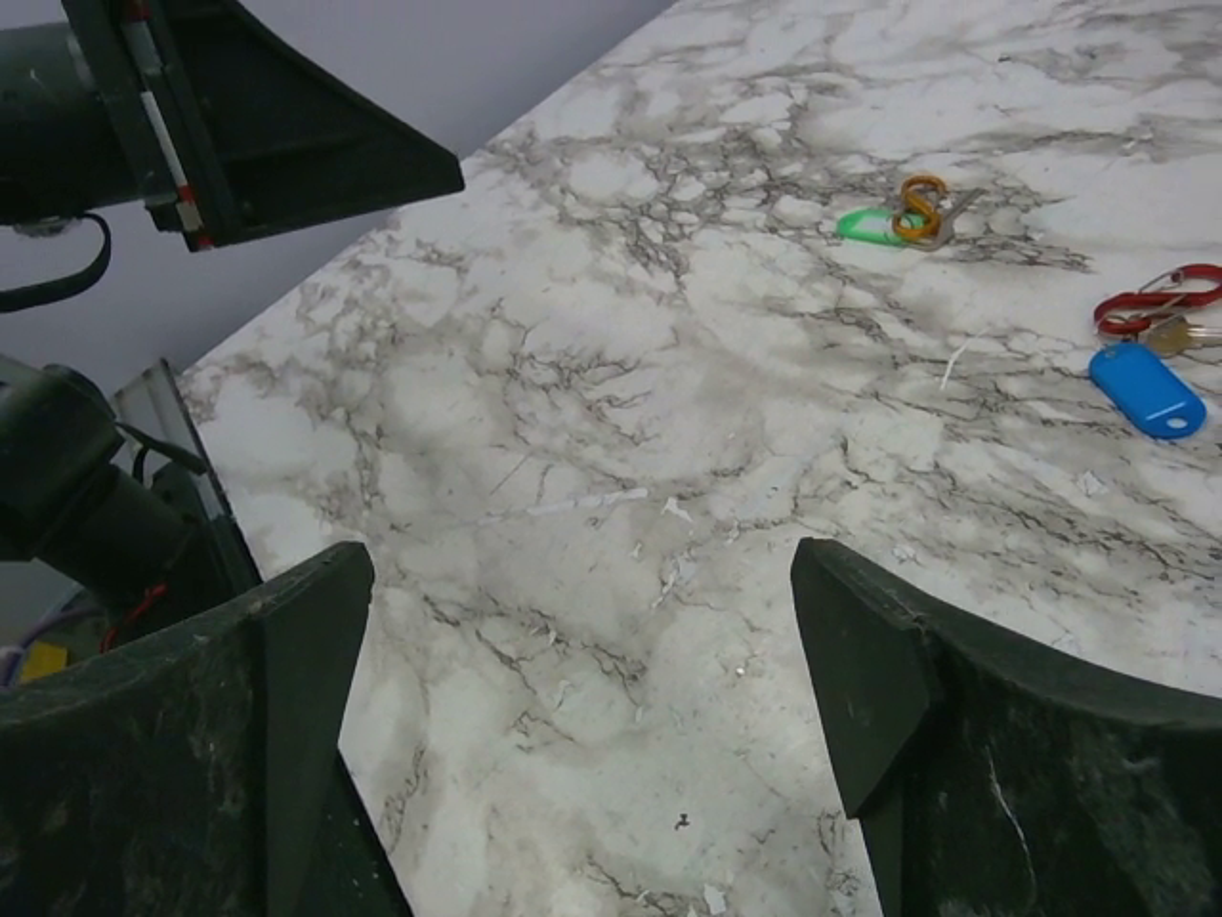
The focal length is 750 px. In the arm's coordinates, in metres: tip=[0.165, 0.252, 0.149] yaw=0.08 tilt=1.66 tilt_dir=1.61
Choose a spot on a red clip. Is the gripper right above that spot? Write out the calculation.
Red clip: pixel (1159, 297)
Going straight down, the gripper lands at: (754, 799)
Gap right in the picture ~ 0.195 m
Gap up in the picture ~ 0.159 m
Picture right, in the arm's axes = (cos(yaw), sin(yaw)) = (cos(0.08), sin(0.08)) = (0.997, 0.080)
Picture up, in the arm's axes = (-sin(yaw), cos(yaw)) = (-0.080, 0.997)
Move = gap right * picture right + gap up * picture up = 0.195 * (0.997, 0.080) + 0.159 * (-0.080, 0.997) = (0.182, 0.174) m
New position = tip + move = (0.165, 0.252) + (0.182, 0.174) = (0.347, 0.426) m
Distance to move = sqrt(0.182**2 + 0.174**2) = 0.252 m
Lined up (within 0.02 m)? 0.252 >= 0.02, so no
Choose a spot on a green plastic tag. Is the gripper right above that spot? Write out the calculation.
Green plastic tag: pixel (863, 224)
Going straight down, the gripper lands at: (754, 799)
Gap right in the picture ~ 0.109 m
Gap up in the picture ~ 0.282 m
Picture right, in the arm's axes = (cos(yaw), sin(yaw)) = (cos(0.08), sin(0.08)) = (0.997, 0.080)
Picture up, in the arm's axes = (-sin(yaw), cos(yaw)) = (-0.080, 0.997)
Move = gap right * picture right + gap up * picture up = 0.109 * (0.997, 0.080) + 0.282 * (-0.080, 0.997) = (0.086, 0.290) m
New position = tip + move = (0.165, 0.252) + (0.086, 0.290) = (0.251, 0.542) m
Distance to move = sqrt(0.086**2 + 0.290**2) = 0.302 m
Lined up (within 0.02 m)? 0.302 >= 0.02, so no
